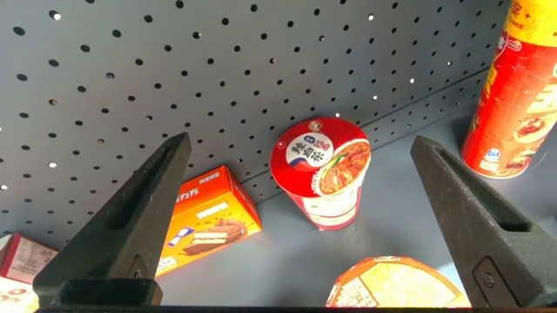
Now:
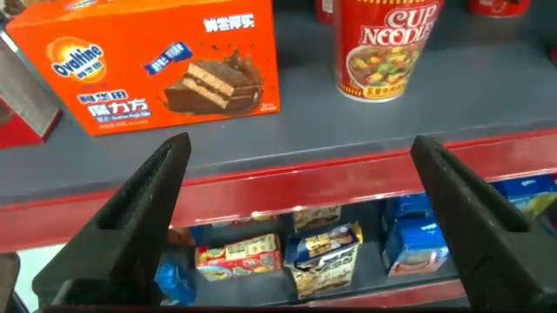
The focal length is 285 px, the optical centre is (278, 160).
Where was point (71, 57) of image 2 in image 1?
out of view
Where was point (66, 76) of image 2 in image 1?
out of view
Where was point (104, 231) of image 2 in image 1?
on the gripper
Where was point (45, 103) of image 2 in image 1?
out of view
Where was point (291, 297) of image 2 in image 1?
out of view
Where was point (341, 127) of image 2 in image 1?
out of view
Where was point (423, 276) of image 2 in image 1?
out of view
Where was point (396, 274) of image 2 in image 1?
out of view
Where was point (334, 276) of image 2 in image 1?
out of view
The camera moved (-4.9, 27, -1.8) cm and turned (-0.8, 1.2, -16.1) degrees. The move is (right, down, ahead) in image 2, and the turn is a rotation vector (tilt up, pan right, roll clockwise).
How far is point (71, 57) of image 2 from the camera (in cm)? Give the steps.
Match in image 1: out of view, so can't triangulate
Depth by eye ≈ 20.4 cm
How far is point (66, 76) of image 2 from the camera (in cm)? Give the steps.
Match in image 1: out of view, so can't triangulate
Depth by eye ≈ 21.4 cm
